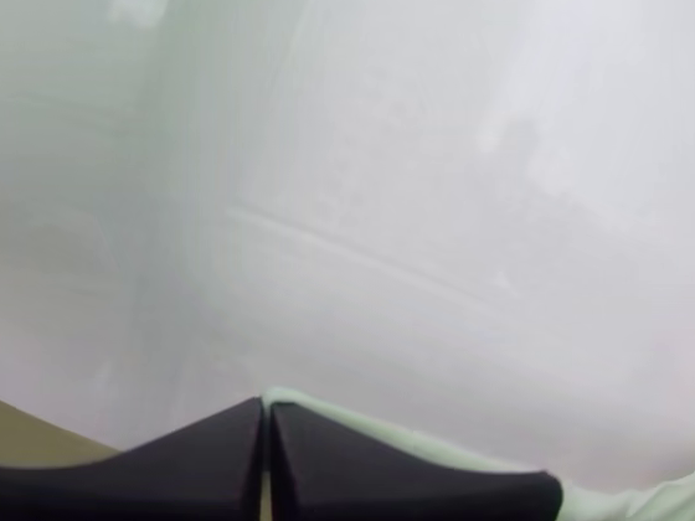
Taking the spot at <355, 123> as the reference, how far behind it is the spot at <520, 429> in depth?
18.2 cm
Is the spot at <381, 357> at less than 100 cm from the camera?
yes
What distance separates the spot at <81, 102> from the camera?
32.6 cm
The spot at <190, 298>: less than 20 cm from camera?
no
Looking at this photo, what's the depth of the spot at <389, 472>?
5.5 cm
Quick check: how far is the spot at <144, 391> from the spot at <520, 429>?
51.7 cm
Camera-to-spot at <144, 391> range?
46.2 cm
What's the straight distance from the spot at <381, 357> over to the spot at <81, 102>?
41.2 cm
